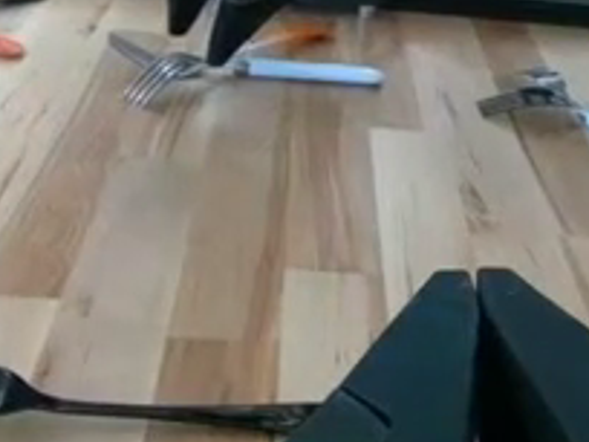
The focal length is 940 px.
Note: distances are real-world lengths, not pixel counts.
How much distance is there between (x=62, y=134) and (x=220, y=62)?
0.103 m

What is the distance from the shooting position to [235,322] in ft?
1.265

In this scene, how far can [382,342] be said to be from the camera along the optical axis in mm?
85

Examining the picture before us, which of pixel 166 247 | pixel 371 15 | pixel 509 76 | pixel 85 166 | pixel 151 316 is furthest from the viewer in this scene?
pixel 371 15

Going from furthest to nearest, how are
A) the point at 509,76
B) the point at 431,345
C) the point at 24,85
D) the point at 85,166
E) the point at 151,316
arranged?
1. the point at 509,76
2. the point at 24,85
3. the point at 85,166
4. the point at 151,316
5. the point at 431,345

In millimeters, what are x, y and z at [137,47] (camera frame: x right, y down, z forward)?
(-100, -113, 613)

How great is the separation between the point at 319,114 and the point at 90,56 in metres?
0.153

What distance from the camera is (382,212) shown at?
46.4 centimetres

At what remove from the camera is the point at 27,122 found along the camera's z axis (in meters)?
0.514

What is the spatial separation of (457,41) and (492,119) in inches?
4.87

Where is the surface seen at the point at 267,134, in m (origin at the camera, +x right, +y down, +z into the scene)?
(-0.014, -0.049, 0.525)

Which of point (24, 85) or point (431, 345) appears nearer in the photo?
point (431, 345)

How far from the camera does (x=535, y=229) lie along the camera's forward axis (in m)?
0.457

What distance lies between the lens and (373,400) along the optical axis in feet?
0.239

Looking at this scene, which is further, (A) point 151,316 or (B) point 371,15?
(B) point 371,15

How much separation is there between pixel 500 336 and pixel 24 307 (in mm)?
325

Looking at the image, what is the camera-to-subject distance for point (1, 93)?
21.33 inches

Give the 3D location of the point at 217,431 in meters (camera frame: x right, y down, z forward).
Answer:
(-0.025, 0.072, 0.334)

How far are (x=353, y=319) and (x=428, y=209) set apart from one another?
9.8 centimetres

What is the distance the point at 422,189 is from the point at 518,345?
40.5cm

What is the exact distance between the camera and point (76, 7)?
66.3 centimetres

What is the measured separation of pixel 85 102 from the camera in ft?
1.769

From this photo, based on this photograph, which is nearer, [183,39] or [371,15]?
[183,39]
